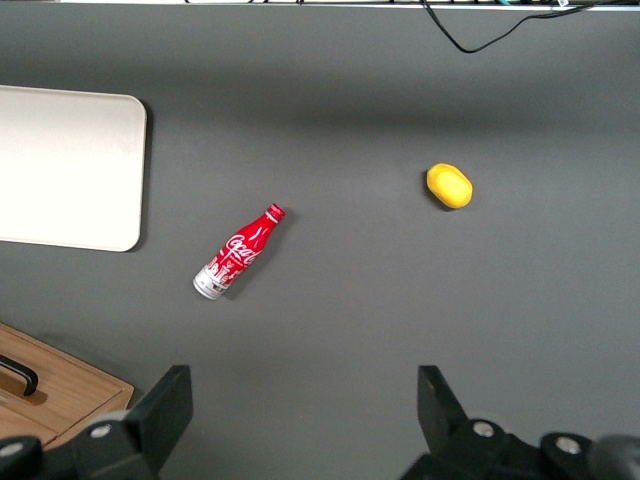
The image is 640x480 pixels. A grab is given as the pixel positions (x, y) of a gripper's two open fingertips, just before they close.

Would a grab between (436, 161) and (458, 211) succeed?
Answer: Yes

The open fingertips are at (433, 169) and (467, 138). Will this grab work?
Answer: No

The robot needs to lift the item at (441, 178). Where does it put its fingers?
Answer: [[431, 201], [464, 170]]

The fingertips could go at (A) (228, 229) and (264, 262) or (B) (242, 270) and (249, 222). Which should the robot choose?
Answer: A

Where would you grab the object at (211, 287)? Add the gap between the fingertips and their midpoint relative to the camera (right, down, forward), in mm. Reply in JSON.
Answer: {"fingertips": [[227, 234], [258, 264]], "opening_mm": 72, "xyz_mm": [-137, 15, 651]}

